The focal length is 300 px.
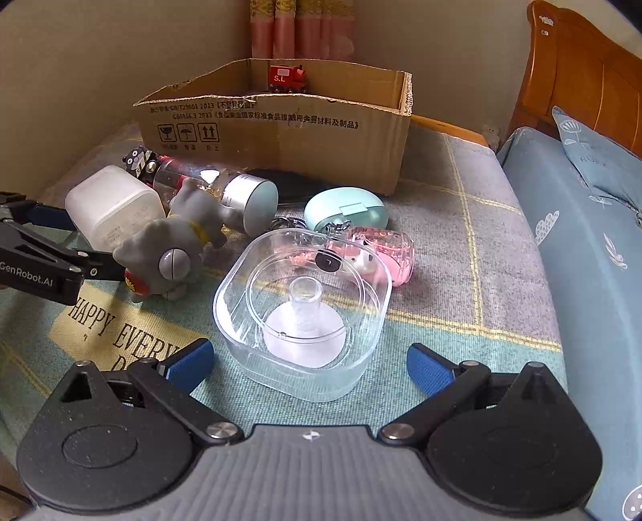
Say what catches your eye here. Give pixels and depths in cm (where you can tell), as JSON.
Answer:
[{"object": "pink keychain", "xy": [381, 255], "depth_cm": 16.1}, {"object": "mint case", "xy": [345, 211], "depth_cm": 19.4}, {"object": "clear square container", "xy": [305, 317]}]

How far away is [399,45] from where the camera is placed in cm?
94.3

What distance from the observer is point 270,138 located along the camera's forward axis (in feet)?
0.721

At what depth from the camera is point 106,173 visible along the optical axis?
0.195m

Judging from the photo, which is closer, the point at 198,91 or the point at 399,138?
the point at 399,138

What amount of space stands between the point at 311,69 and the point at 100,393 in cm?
45.6

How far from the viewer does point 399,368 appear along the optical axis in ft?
0.481

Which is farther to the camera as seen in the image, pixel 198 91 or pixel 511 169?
pixel 511 169

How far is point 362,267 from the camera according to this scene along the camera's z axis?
0.162 m

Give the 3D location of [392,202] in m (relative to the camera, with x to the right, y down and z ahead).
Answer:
(0.066, -0.061, 0.239)

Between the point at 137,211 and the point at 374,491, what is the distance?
20.9 centimetres

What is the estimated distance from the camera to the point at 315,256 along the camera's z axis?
164 millimetres

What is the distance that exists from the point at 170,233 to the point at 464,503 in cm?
15.6

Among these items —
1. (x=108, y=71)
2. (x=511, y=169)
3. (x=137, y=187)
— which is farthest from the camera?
(x=511, y=169)

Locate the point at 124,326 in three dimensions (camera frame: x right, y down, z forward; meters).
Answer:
(-0.115, 0.031, 0.155)

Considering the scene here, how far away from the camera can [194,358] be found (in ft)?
0.364

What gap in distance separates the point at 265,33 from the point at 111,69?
1.307 feet

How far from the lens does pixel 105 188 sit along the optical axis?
18.0cm
